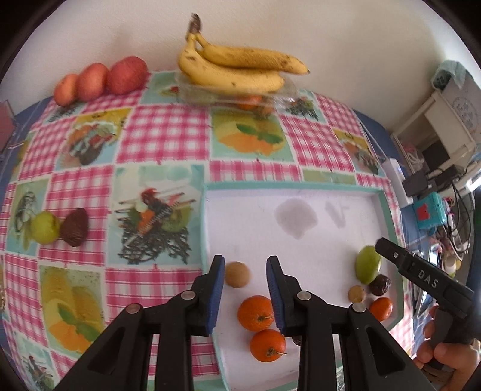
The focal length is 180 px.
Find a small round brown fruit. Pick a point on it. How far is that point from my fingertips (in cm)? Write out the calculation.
Where the fingertips would meet: pixel (243, 260), depth ≈ 13.1 cm
Small round brown fruit: pixel (237, 273), depth ≈ 16.7 cm
Forward = object depth - fingertip depth = 16.7 - 13.1 = 3.6 cm
Right of the fingertips ≈ -0.5 cm
Down from the fingertips ≈ 2.3 cm
Total distance = √(forward² + right² + down²) = √(3.6² + (-0.5)² + 2.3²) = 4.3 cm
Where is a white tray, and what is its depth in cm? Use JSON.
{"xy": [241, 230], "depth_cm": 20.1}
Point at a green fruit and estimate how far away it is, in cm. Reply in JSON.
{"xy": [368, 260], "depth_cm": 19.9}
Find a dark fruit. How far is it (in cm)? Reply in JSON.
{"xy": [381, 283], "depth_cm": 19.4}
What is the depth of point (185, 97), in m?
0.228
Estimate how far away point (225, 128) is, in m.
0.246
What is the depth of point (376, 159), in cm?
34.0
